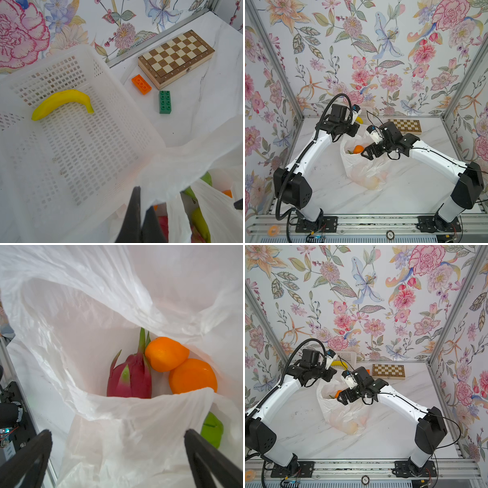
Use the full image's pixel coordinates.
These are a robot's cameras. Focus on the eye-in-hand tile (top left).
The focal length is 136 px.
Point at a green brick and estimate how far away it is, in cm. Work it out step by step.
Location: (165, 101)
Endpoints: (165, 90), (165, 113)
Apparent size = 113 - 90 = 23 px
Physical size ≈ 6.8 cm
Depth = focal length · physical size / apparent size = 136 · 6.8 / 23 = 40.2 cm
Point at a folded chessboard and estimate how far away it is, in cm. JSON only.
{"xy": [176, 55], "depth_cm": 45.4}
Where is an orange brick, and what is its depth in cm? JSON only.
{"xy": [141, 84], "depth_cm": 43.1}
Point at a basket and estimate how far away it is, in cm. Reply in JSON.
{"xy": [84, 160], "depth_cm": 34.2}
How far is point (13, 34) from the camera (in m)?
0.293
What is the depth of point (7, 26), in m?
0.279
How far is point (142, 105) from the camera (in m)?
0.413
